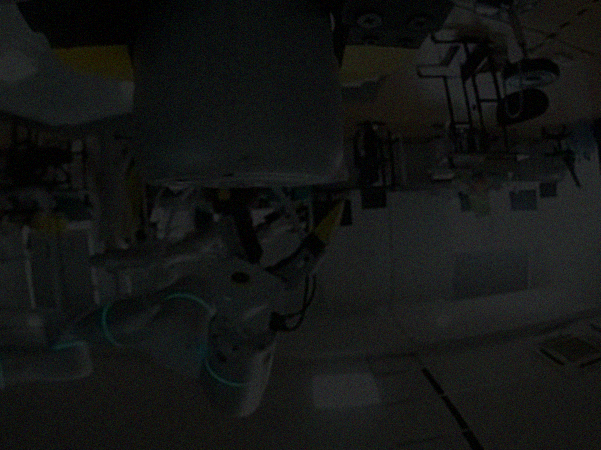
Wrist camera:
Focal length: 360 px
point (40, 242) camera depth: 3.89 metres
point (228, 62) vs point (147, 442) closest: Point (228, 62)
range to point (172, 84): 0.07 metres
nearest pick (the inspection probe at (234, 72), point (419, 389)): The inspection probe at (234, 72)
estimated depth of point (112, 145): 2.03 metres
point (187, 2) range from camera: 0.06 metres
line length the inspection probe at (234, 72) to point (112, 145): 2.35 metres
